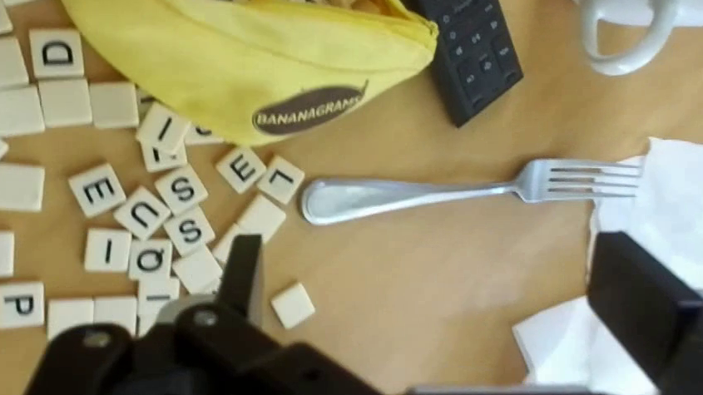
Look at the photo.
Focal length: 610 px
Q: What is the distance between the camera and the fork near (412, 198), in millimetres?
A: 339 millimetres
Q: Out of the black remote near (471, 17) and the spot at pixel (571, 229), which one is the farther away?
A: The spot at pixel (571, 229)
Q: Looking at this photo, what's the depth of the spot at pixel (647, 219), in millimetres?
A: 428 millimetres
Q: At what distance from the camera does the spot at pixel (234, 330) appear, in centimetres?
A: 11.1 centimetres
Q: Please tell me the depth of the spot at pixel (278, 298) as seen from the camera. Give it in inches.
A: 12.6 inches
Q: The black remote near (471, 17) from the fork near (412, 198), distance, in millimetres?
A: 100 millimetres
